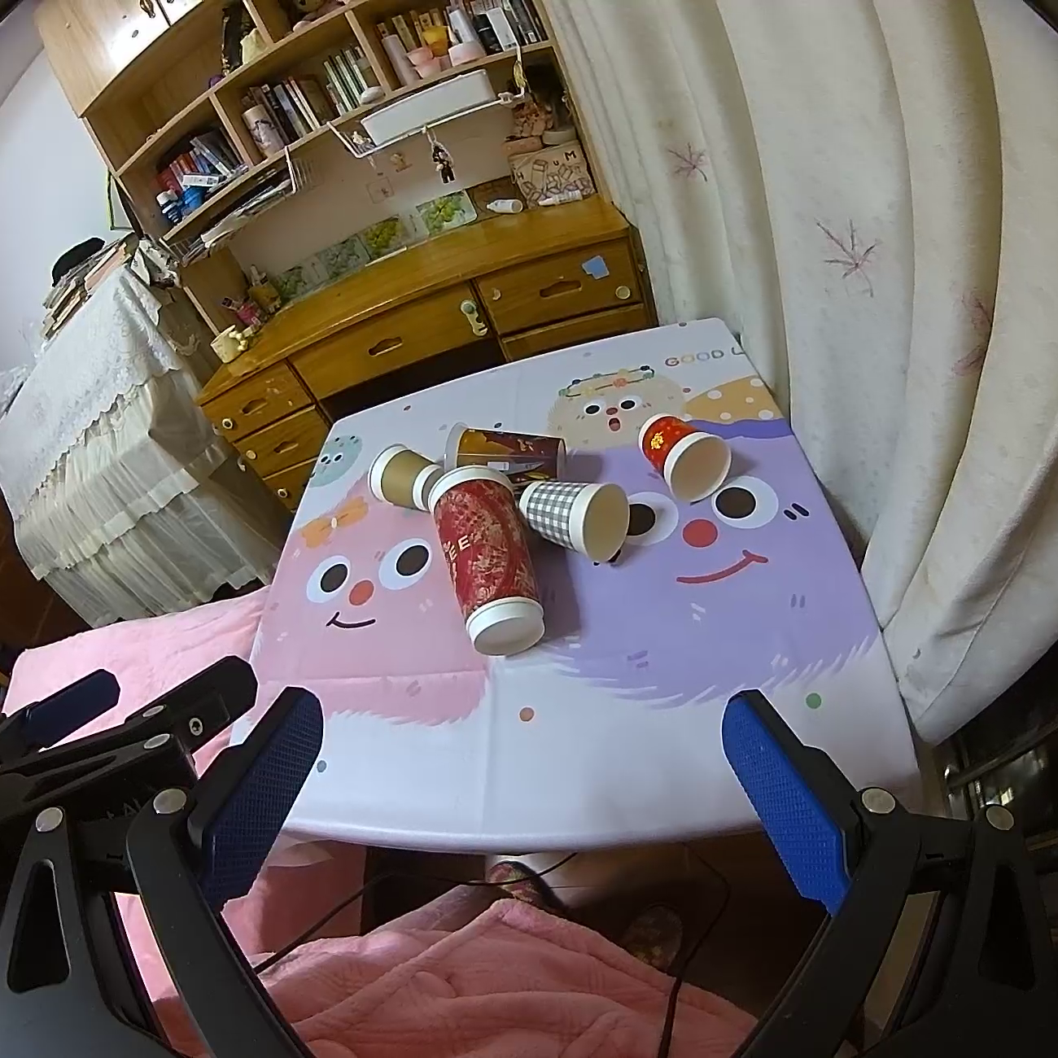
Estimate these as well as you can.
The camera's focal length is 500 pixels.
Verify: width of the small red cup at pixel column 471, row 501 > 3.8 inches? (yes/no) No.
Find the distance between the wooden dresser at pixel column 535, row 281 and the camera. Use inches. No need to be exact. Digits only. 43
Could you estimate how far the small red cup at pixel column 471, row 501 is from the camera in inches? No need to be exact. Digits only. 19
